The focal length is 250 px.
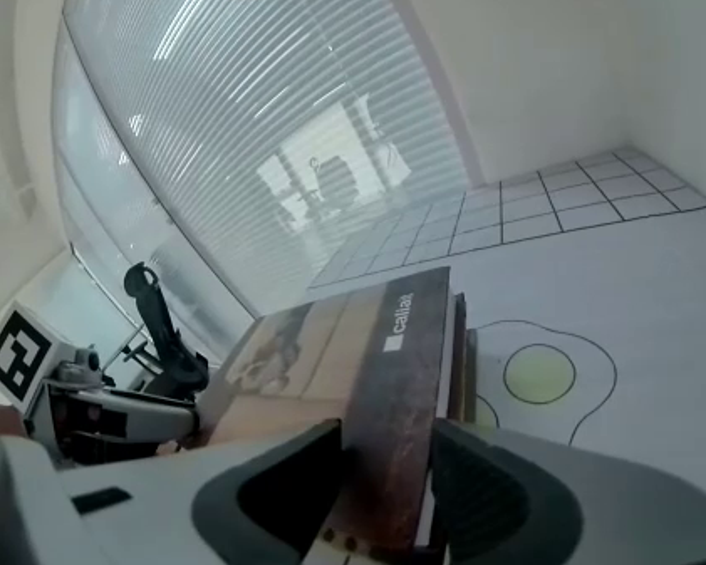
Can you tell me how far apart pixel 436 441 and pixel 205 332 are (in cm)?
198.3

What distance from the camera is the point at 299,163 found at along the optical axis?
1.933 ft

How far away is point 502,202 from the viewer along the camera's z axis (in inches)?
13.21

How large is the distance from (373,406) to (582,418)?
119 mm

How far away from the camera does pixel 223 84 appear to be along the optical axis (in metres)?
0.520

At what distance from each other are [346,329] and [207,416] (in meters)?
0.146

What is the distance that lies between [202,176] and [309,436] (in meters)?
0.913

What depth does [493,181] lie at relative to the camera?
0.405 metres

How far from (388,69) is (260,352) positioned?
50.2 cm

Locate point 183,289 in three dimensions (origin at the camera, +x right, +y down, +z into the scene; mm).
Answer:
(-993, 28, 1371)

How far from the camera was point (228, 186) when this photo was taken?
73.2 centimetres

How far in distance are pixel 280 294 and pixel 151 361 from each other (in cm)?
106.0

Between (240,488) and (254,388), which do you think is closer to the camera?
(240,488)

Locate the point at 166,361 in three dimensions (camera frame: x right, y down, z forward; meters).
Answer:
(-1.108, 0.442, 1.306)

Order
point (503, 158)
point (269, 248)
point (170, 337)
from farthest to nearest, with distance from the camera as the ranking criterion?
point (170, 337) → point (269, 248) → point (503, 158)

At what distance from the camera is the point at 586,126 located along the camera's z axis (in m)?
0.273

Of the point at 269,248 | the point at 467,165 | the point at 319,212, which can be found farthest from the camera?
the point at 269,248

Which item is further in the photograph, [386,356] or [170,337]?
[170,337]

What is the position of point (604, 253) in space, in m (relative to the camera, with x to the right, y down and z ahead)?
(0.221, -0.030, 0.162)

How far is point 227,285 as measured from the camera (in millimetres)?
1108

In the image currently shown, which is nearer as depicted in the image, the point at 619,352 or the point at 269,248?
the point at 619,352

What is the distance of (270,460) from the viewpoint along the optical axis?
0.068m

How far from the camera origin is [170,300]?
162.8 cm
